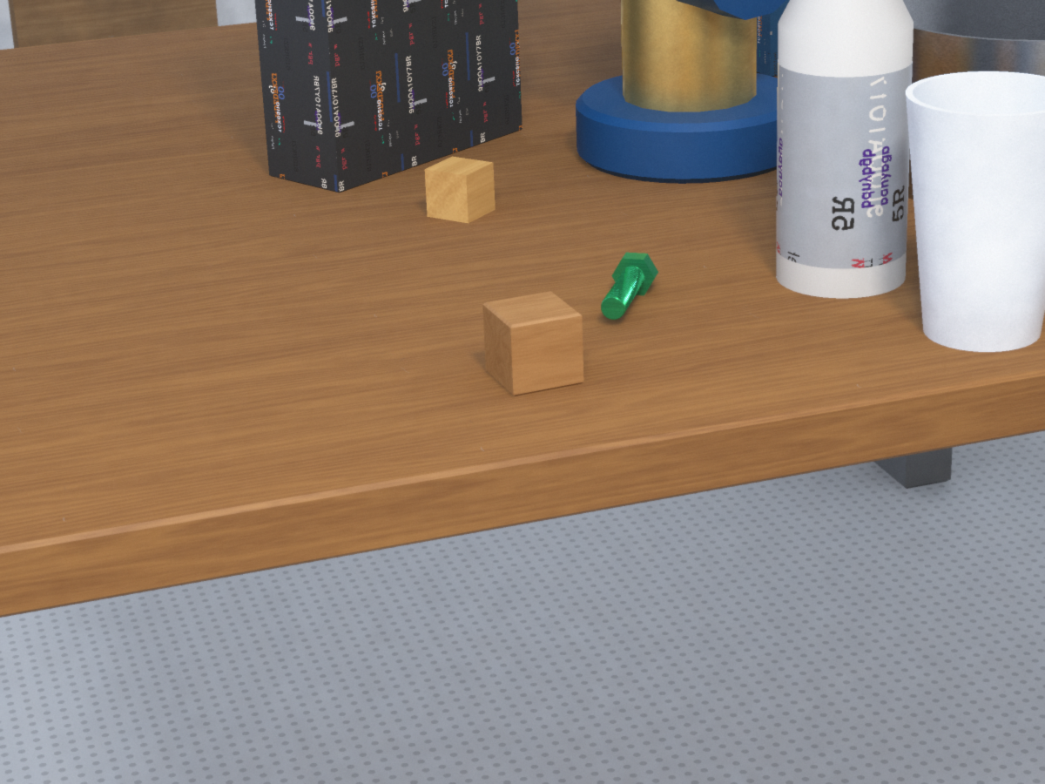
Give me the range from the camera to the cube near (460, 189). In meters, please.
1.19

Distance of the bolt near (628, 283) from the lens (meters)?
1.05

Next, the distance between the cube near (460, 189) and the bolt near (628, 283). In meters, please.
0.17

